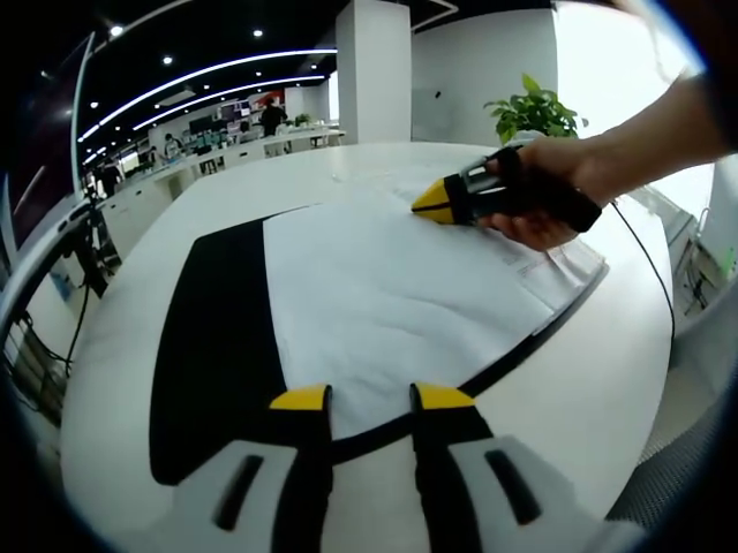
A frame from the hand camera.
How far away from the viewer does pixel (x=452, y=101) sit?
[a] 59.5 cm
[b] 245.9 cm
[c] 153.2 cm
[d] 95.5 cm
b
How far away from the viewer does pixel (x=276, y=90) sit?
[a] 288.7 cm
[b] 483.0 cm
b
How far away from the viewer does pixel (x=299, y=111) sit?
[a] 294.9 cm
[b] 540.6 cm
b
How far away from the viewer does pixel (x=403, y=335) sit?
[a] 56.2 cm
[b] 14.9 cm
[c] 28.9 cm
b
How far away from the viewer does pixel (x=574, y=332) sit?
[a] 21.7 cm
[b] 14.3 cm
b
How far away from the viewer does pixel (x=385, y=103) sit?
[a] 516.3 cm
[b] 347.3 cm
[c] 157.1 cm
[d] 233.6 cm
d
